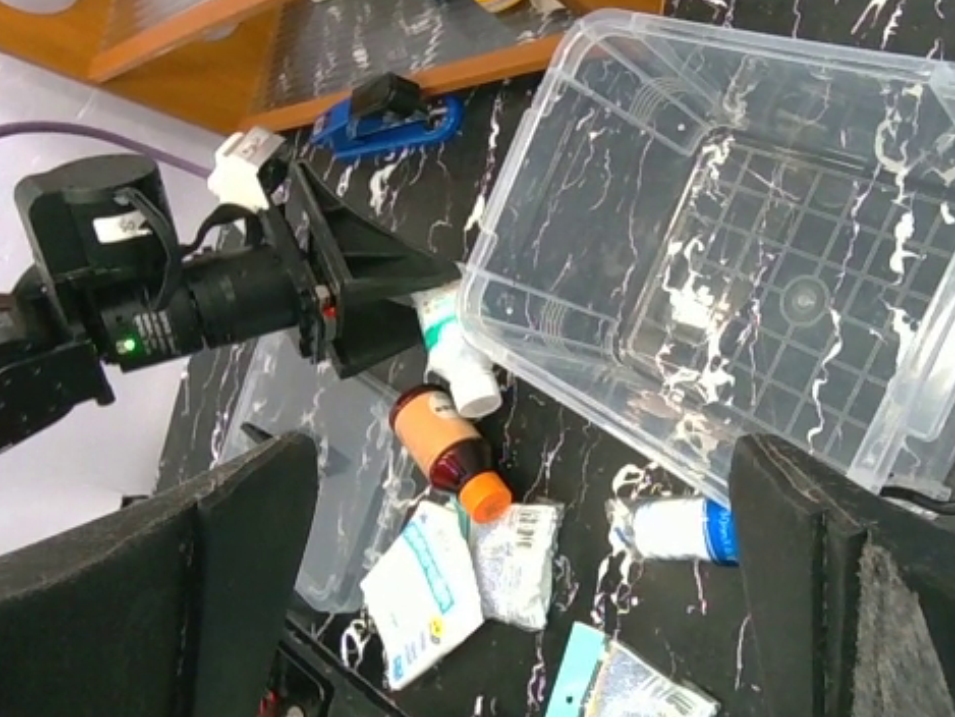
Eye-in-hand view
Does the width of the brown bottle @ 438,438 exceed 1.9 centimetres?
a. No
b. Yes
b
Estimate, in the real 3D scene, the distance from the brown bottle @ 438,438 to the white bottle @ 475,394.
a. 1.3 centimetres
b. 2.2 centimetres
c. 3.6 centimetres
c
